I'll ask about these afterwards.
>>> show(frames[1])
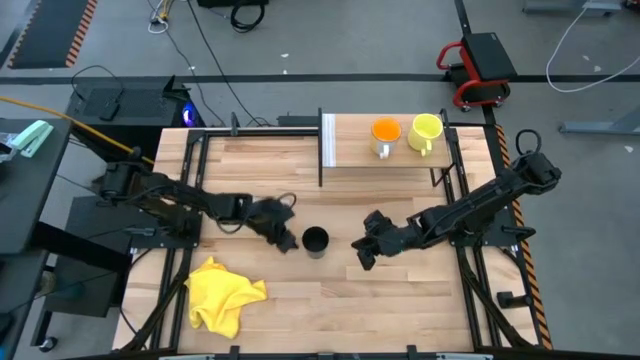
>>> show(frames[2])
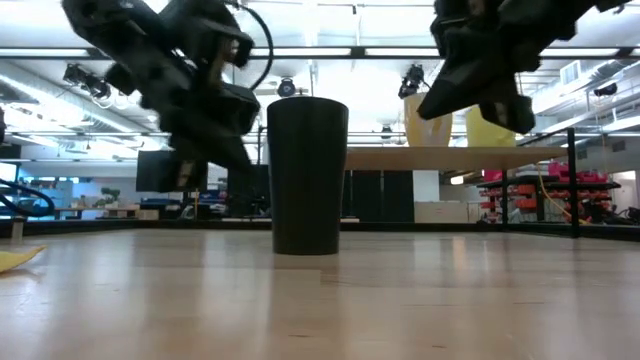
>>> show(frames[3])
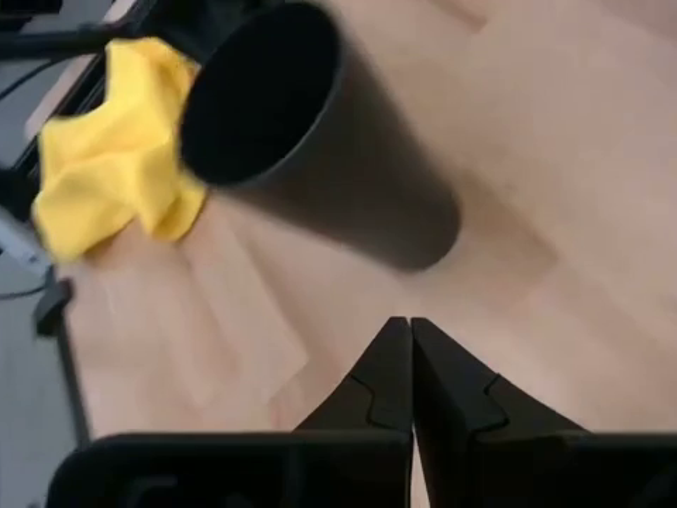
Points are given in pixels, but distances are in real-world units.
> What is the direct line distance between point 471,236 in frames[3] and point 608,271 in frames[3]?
2.7 inches
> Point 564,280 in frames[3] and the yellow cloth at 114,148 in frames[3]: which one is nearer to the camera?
point 564,280 in frames[3]
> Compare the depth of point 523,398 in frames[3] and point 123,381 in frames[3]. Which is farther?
point 123,381 in frames[3]
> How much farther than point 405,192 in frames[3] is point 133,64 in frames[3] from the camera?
9.4 inches
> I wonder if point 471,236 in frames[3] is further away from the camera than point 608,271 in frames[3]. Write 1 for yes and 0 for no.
1
